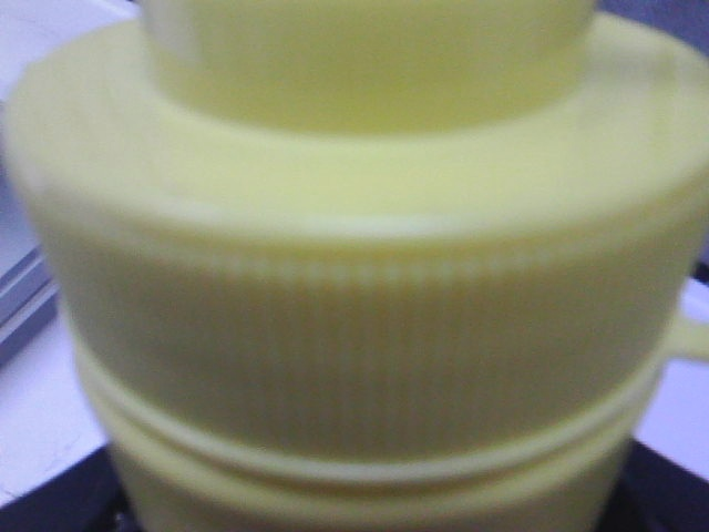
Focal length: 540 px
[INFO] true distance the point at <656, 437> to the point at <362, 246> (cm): 28.5
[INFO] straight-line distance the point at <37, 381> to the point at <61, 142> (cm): 11.0
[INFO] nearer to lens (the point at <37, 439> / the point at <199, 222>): point at <199, 222>
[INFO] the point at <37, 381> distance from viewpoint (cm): 21.5
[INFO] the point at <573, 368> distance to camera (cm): 7.9
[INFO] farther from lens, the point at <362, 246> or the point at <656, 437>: point at <656, 437>
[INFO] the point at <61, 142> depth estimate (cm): 15.3
